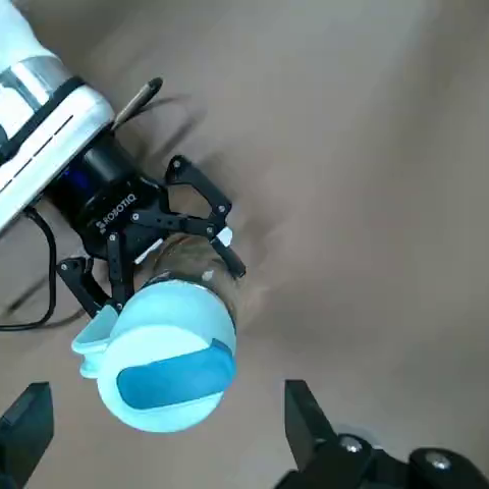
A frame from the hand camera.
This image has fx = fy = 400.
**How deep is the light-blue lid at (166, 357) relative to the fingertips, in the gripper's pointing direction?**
0.8 inches

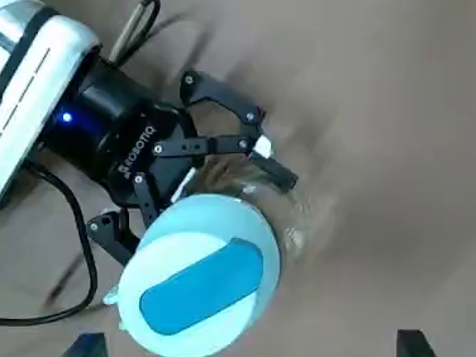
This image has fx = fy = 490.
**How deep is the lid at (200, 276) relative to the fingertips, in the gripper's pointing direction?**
1.7 inches

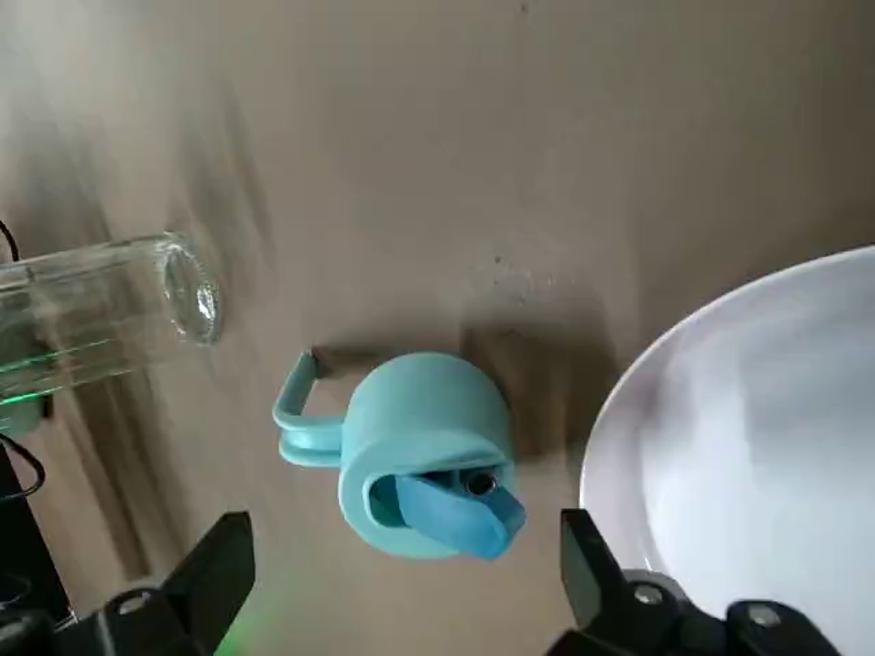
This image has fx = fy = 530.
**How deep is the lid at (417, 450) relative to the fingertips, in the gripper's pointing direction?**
0.4 inches

